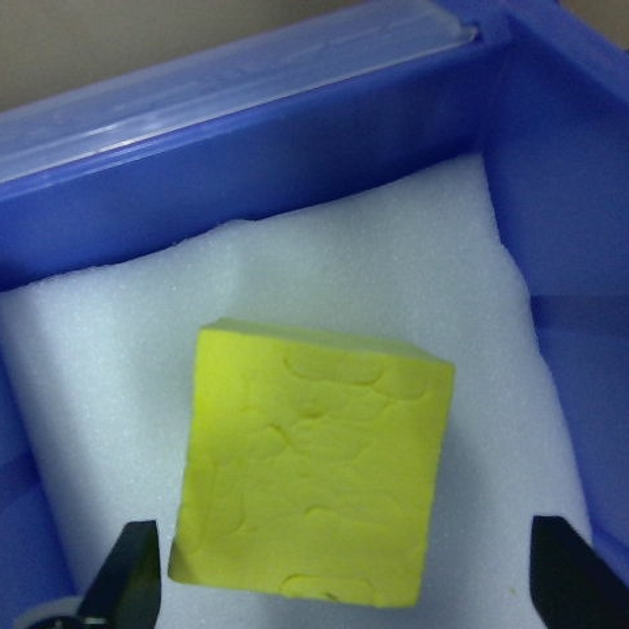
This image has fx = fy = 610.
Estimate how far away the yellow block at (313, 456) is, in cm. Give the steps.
Actual size: about 6.0 cm
Edges: (296, 598), (327, 343)
Size in pixels = sqrt((327 - 296)^2 + (598 - 343)^2) = 257 px
Distance = focal length * actual size / size in pixels = 610 * 6.0 / 257 = 14.2 cm
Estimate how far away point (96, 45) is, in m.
0.227
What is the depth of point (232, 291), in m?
0.201
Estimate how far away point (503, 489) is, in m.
0.200
